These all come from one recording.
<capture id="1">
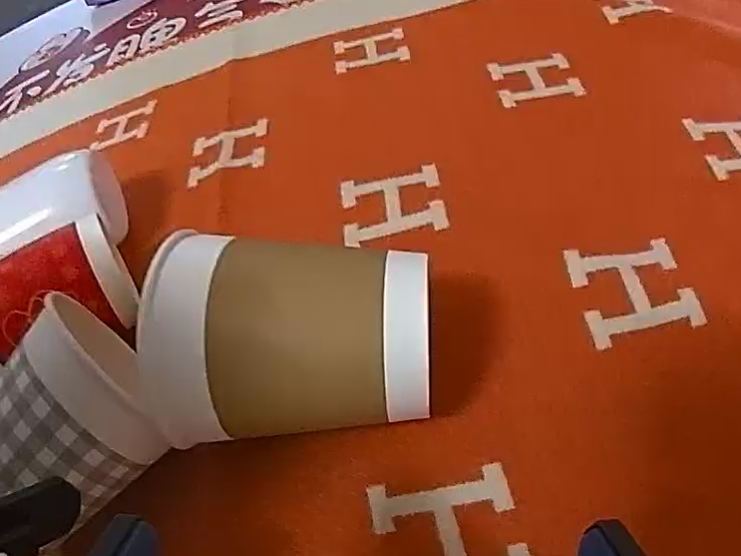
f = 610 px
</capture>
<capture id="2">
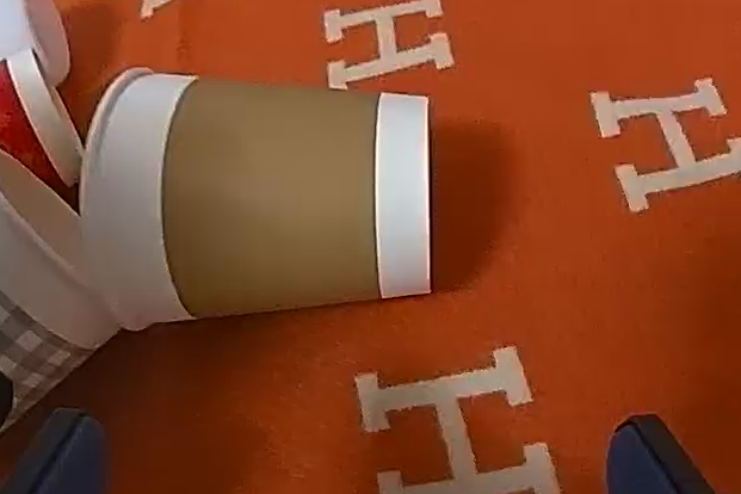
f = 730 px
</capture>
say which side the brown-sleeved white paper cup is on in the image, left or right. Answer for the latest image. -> Left.
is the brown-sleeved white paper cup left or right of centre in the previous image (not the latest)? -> Left.
